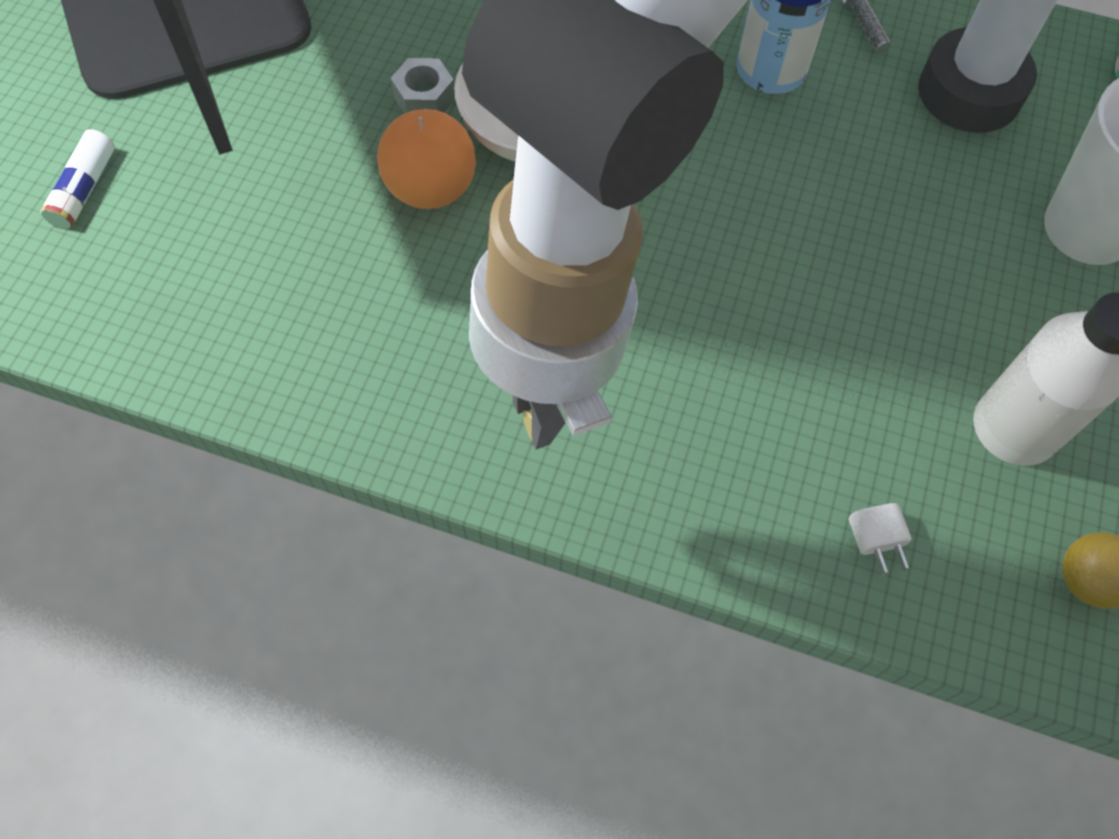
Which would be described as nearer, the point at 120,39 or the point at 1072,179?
the point at 1072,179

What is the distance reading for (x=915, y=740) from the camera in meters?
1.364

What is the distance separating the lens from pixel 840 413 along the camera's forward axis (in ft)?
2.135

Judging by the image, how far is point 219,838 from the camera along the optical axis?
130.0cm

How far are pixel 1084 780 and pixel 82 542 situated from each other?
1.395m

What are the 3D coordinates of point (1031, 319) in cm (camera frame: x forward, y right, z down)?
(68.3, 31.2, -6.6)

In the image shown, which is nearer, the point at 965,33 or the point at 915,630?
the point at 915,630

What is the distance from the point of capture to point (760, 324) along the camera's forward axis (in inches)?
26.68

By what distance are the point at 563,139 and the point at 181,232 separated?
1.526 feet

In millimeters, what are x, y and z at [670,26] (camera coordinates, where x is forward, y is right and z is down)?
(313, 33, -119)

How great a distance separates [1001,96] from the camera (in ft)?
2.359

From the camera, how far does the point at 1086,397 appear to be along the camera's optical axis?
0.554 metres

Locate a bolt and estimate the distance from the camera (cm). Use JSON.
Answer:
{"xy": [869, 24], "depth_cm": 77.6}

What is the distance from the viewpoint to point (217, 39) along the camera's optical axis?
763 mm

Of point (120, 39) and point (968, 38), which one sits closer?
point (968, 38)

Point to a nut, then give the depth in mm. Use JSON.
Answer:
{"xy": [421, 76], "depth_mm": 752}

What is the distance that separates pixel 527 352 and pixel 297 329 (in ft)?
0.976

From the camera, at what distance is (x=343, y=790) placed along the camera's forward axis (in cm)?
132.7

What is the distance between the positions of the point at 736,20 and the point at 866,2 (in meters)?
0.099
